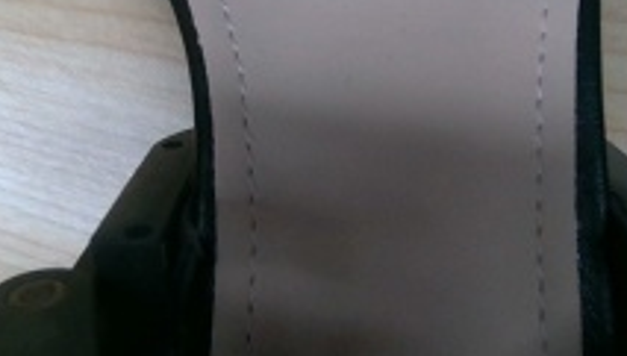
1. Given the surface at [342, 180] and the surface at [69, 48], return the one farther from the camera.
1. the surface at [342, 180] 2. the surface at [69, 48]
2
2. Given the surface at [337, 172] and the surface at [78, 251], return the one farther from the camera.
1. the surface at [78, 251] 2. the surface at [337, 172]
1
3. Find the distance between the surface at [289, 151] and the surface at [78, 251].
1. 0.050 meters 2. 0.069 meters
2
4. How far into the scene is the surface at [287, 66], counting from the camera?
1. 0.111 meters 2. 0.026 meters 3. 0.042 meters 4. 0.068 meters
4
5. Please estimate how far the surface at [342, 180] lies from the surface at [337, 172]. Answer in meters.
0.001 meters
